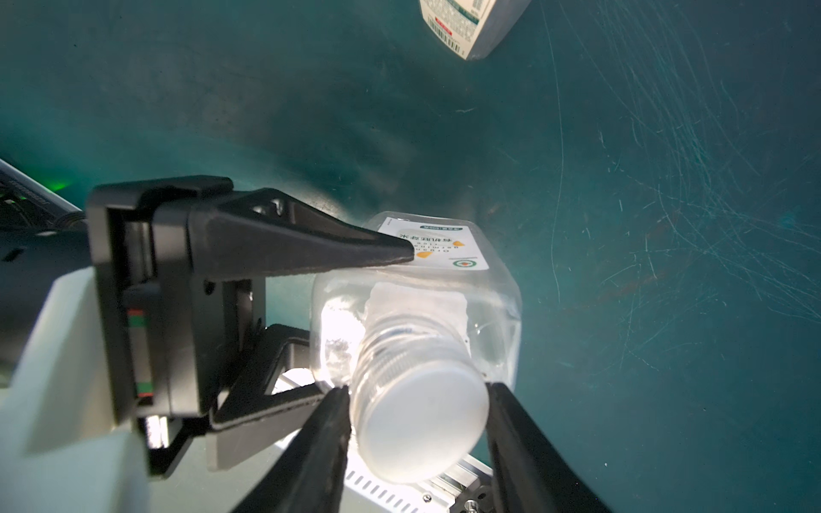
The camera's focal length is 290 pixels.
1. For the fingertips to meet the white bottle cap, what sideways, vertical and forward/back shift is required?
right 0.1 cm, then up 1.8 cm, then back 1.0 cm
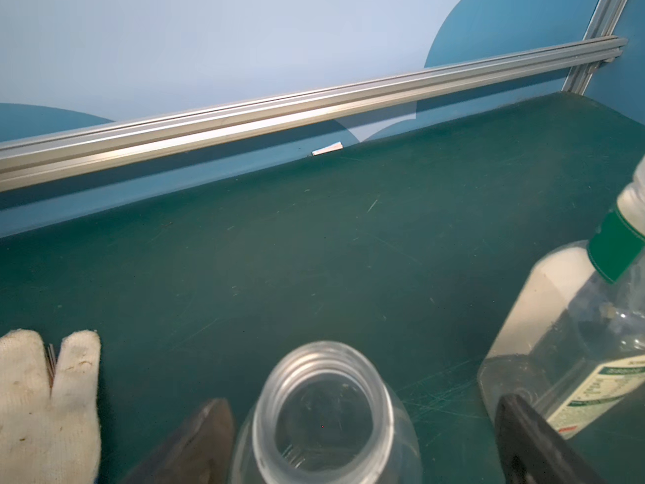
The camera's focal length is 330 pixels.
2. For the fingertips to meet the glove at pixel (10, 429), what sideways, vertical and forward/back shift is required?
left 22.1 cm, then down 11.6 cm, then forward 6.5 cm
